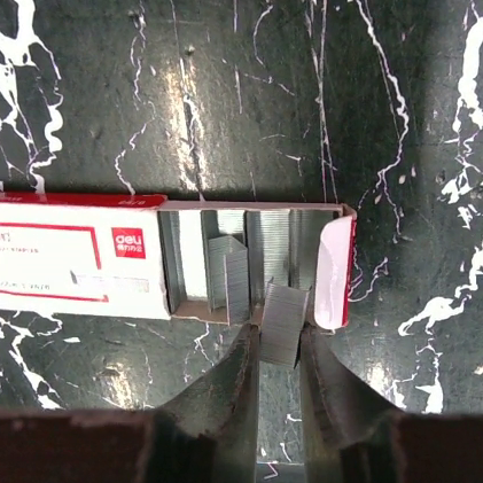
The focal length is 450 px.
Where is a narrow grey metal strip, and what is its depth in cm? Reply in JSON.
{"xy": [285, 310], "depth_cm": 13.8}
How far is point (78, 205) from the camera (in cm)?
13.3
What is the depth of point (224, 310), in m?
0.15
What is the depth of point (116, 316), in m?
0.15
